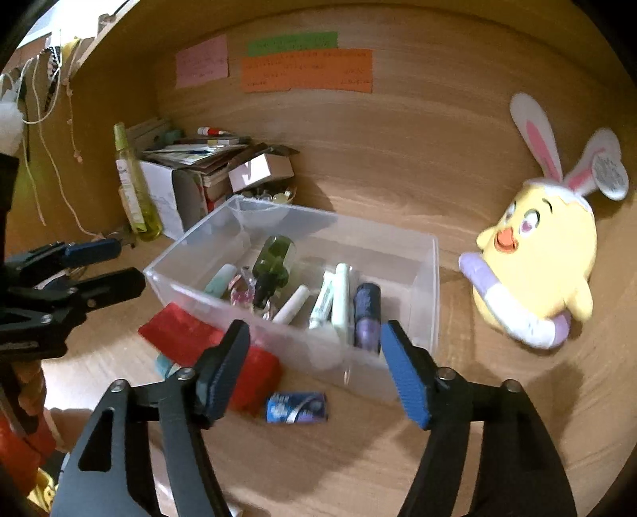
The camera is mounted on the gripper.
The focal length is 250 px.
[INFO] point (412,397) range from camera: 71 millimetres
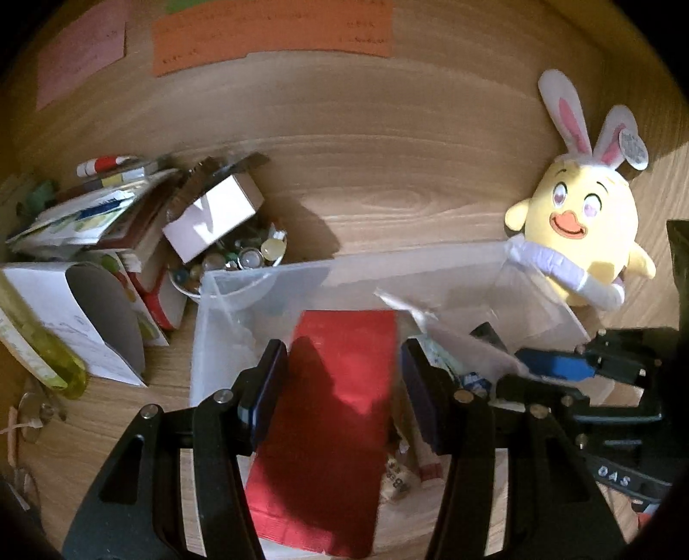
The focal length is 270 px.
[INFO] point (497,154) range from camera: 243 millimetres
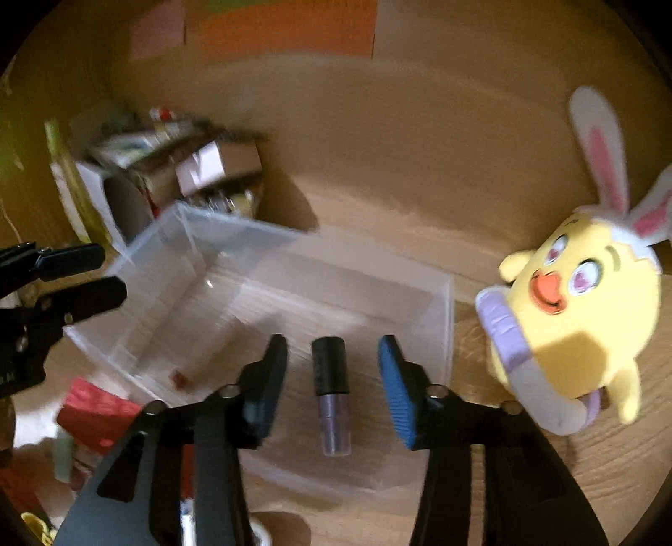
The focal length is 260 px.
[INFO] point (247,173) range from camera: 265 millimetres
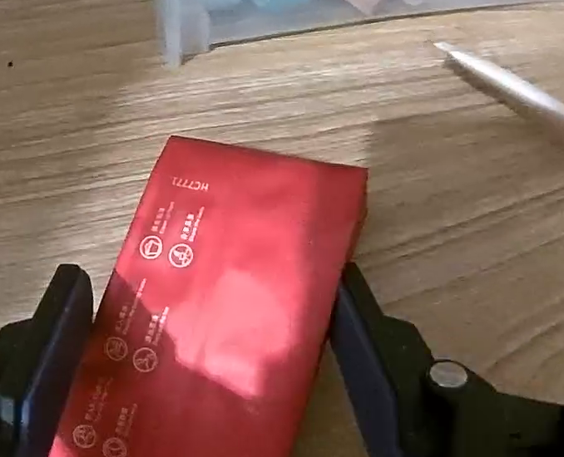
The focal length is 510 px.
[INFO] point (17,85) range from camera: 173 millimetres
